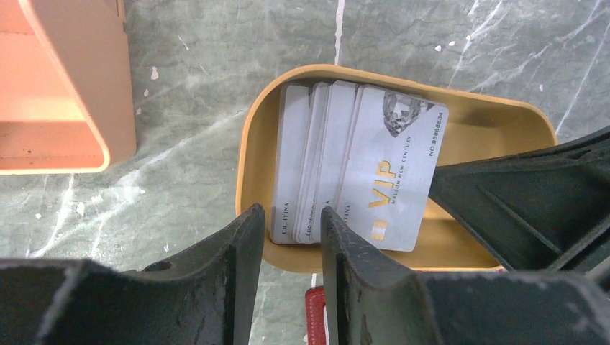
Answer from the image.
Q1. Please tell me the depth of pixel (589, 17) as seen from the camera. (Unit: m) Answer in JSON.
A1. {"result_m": 0.227}

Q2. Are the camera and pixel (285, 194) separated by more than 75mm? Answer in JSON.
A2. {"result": true}

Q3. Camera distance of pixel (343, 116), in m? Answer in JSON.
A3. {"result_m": 0.158}

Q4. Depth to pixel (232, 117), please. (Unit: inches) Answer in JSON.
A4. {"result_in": 7.0}

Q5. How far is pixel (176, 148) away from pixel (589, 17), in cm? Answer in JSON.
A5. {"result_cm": 30.4}

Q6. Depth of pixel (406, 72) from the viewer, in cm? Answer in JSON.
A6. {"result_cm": 19.9}

